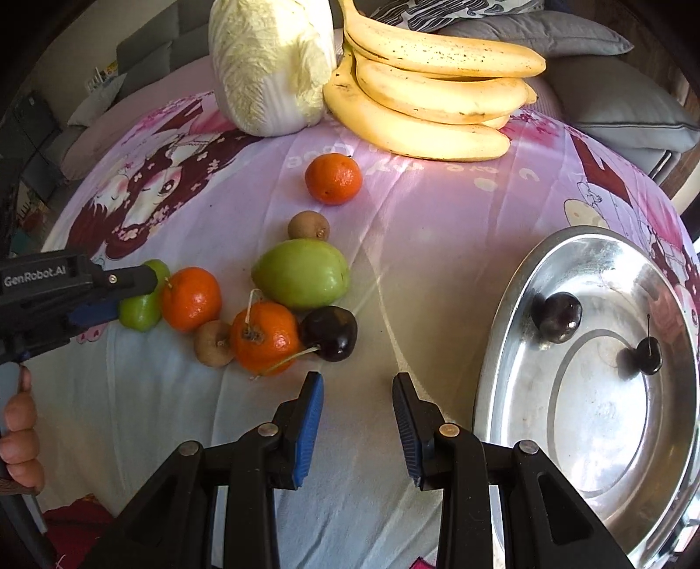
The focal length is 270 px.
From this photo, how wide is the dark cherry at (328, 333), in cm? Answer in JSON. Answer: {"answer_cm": 2.8}
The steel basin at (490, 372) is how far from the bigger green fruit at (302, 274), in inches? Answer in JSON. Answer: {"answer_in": 3.8}
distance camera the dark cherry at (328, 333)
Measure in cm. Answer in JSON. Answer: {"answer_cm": 12.5}
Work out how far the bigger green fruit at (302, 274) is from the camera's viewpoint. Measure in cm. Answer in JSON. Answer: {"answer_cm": 12.9}
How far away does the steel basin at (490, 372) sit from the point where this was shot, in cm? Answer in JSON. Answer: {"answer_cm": 9.9}
